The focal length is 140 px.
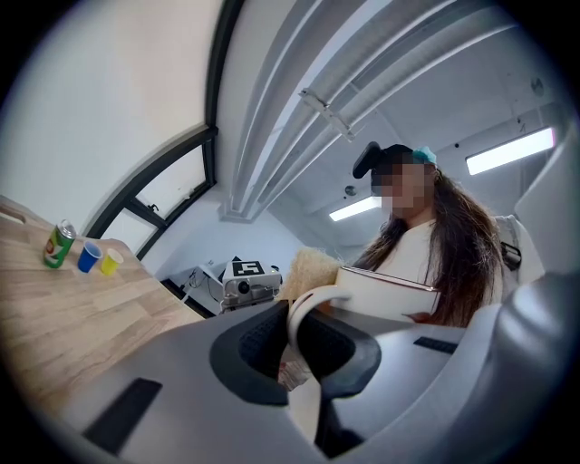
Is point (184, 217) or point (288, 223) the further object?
point (288, 223)

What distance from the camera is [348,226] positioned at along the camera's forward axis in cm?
291.7

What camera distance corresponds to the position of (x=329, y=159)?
2.059m

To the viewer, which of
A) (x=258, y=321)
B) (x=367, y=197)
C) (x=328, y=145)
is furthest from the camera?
(x=367, y=197)

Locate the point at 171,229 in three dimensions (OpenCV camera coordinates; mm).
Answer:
(-1358, -49, 1291)

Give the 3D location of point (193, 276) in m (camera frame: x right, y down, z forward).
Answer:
(-1.473, 0.655, 1.794)

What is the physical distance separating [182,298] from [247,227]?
1688 mm

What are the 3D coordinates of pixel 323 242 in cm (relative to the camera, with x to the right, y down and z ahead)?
(90.2, 22.8, 361.3)

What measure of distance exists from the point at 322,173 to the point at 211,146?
6.031 feet

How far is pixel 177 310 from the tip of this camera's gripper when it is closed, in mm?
739

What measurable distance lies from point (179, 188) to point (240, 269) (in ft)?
5.047

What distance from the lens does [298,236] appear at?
332.8 cm

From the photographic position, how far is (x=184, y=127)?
28.45 inches

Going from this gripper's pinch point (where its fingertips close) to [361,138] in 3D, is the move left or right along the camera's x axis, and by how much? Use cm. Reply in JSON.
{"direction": "right", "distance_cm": 96.2}

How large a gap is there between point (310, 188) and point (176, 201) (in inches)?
91.30

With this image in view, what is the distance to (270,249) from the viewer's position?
286.4cm

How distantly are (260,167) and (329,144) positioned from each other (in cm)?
91.3

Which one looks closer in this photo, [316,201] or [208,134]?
[208,134]

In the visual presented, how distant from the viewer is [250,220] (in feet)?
8.768

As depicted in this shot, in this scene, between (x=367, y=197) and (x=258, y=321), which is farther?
(x=367, y=197)

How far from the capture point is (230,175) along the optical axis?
139.9cm

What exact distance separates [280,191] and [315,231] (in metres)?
2.070

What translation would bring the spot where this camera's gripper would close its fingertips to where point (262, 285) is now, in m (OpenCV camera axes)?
(-0.049, 0.022, 0.083)

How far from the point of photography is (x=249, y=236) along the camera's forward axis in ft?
8.705

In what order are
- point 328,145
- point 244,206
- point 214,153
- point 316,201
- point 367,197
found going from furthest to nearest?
point 316,201, point 244,206, point 367,197, point 214,153, point 328,145

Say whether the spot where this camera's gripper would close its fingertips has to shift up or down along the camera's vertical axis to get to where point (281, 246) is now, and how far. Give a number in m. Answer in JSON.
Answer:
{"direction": "down", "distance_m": 0.236}

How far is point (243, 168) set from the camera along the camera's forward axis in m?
1.497
